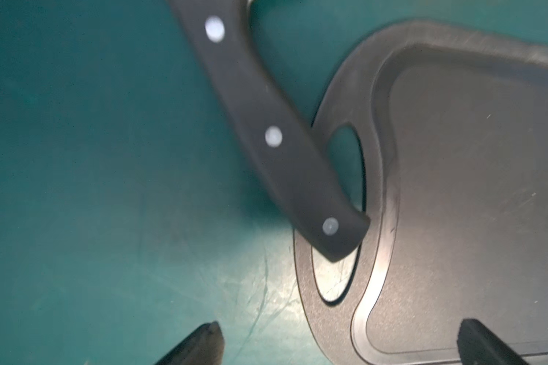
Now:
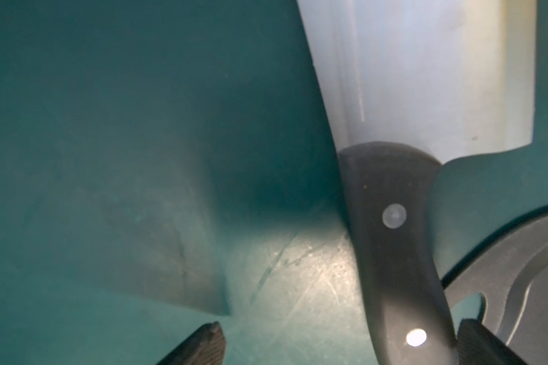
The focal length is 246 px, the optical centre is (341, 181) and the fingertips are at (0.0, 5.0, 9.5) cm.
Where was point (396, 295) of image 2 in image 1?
[239, 97]
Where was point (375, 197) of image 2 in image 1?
[195, 17]
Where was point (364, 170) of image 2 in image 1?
out of view
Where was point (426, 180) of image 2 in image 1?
out of view
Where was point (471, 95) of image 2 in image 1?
out of view
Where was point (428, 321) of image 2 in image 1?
[281, 118]
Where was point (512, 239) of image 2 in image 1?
[349, 63]
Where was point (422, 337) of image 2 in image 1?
[278, 135]
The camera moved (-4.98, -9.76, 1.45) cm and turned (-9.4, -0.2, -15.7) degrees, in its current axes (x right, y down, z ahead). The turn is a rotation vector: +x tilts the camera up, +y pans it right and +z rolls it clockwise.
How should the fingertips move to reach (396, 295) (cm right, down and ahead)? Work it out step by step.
Match in image 1: (239, 97)
Lens distortion: small
With the camera's turn undone = (239, 97) rotated by (9.4, 0.2, 15.7) degrees = (266, 22)
Parallax in y = 22 - 295 = -273 px
Pixels from centre = 22 - 181 = -159 px
Depth = (focal length · move down - pixels from centre · move ahead) / parallax = (246 · (-9.76) - (-159) · 1.45) / (-273) = (-2400.96 - (-230.55)) / (-273) = -2170.41 / (-273) = 8.0 cm
Right of the camera ≈ 1.8 cm
Down from the camera ≈ 3.4 cm
Offset = (right, down, depth) - fingertips = (1.8, 3.4, 8.0) - (0.0, 5.0, 9.5) = (1.8, -1.6, -1.5) cm
Would closing now pinch that exact spot? no
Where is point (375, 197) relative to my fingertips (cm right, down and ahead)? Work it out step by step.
Match in image 1: (195, 17)
Lens distortion: small
With the camera's turn undone = (195, 17) rotated by (9.4, 0.2, 15.7) degrees = (237, -89)
Parallax in y = -89 - 197 = -286 px
Pixels from centre = -89 - 181 = -270 px
Depth = (focal length · move down - pixels from centre · move ahead) / parallax = (246 · (-9.76) - (-270) · 1.45) / (-286) = (-2400.96 - (-391.5)) / (-286) = -2009.46 / (-286) = 7.0 cm
Right of the camera = (x - centre x) · depth / focal length = (375 - 341) · 7.0 / 246 = 1.0 cm
Down from the camera = (y - centre y) · depth / focal length = (197 - 181) · 7.0 / 246 = 0.5 cm
Offset = (right, down, depth) - fingertips = (1.0, 0.5, 7.0) - (0.0, 5.0, 9.5) = (1.0, -4.5, -2.5) cm
Would closing now pinch that exact spot? no
